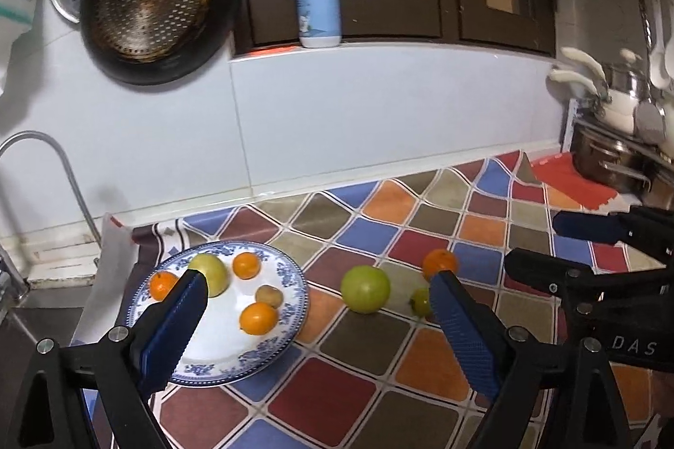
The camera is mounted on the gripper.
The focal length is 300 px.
Measured across, the green fruit at [365, 286] comes to 4.9 cm.
The range from the camera to the blue-and-white plate is 24.4 cm.
The depth at the green fruit at [365, 286] is 27.1 cm.
